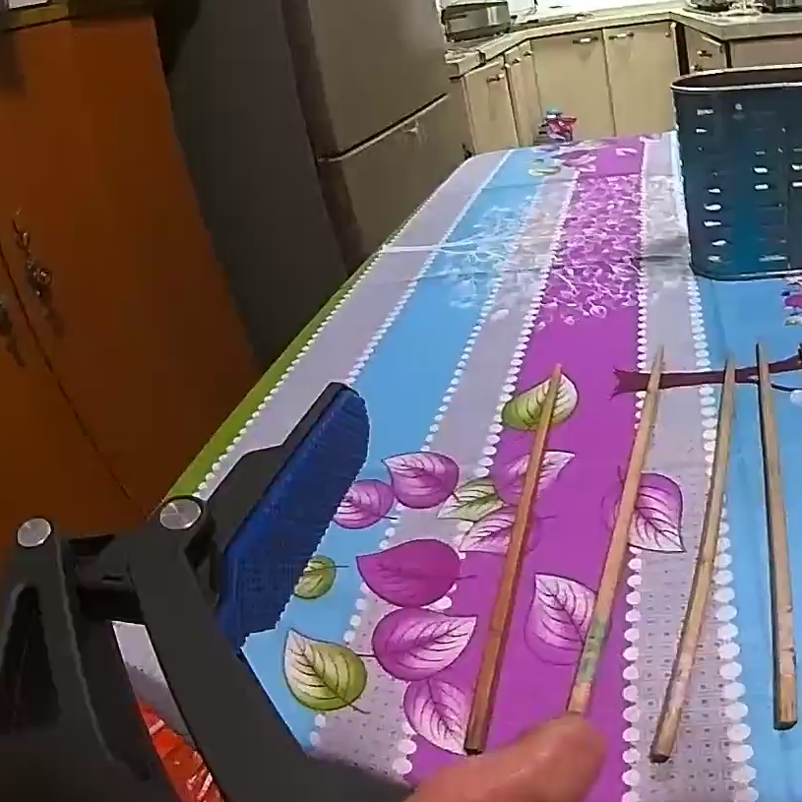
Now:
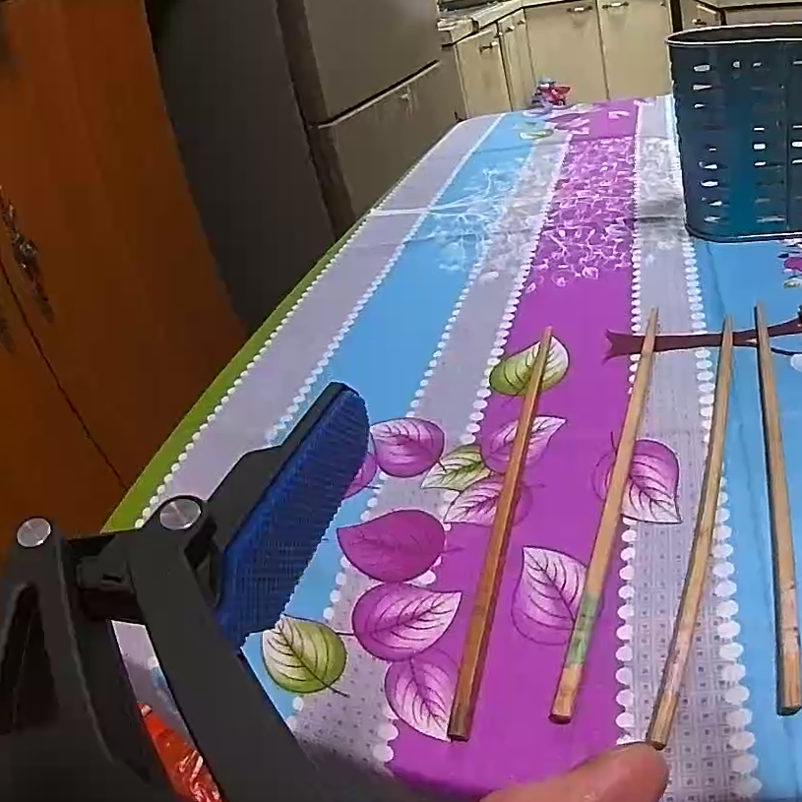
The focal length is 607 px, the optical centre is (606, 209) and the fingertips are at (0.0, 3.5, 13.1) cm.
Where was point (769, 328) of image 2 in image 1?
[769, 365]
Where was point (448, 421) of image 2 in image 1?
[462, 455]
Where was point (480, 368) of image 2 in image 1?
[492, 404]
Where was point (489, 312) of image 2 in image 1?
[500, 349]
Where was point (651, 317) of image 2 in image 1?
[657, 355]
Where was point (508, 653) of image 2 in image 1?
[521, 673]
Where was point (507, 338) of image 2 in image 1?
[518, 374]
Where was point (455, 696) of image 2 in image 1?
[471, 712]
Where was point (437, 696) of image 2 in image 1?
[453, 713]
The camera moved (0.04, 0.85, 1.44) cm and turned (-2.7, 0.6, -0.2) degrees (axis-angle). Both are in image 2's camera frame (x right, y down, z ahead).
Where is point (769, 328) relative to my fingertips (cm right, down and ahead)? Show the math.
In image 1: (769, 365)
Lens distortion: small
Without the rotation = (769, 365) rotated by (2.7, -0.6, 0.2) degrees = (760, 335)
Parallax in x = 760 - 769 = -9 px, too small to triangulate
Estimated depth: about 33.2 cm
Right of the camera: about 9.2 cm
Down from the camera: about 6.8 cm
Offset = (right, down, depth) - fingertips = (9.2, 6.8, 33.2) - (0.0, 3.5, 13.1) = (9.2, 3.3, 20.1) cm
Is that point where the fingertips would close? no
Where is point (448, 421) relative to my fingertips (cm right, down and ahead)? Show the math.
In image 1: (462, 455)
Lens distortion: too large to triangulate
Estimated depth: about 29.2 cm
Right of the camera: about -8.2 cm
Down from the camera: about 11.0 cm
Offset = (right, down, depth) - fingertips = (-8.2, 11.0, 29.2) - (0.0, 3.5, 13.1) = (-8.2, 7.5, 16.1) cm
Is that point where the fingertips would close? no
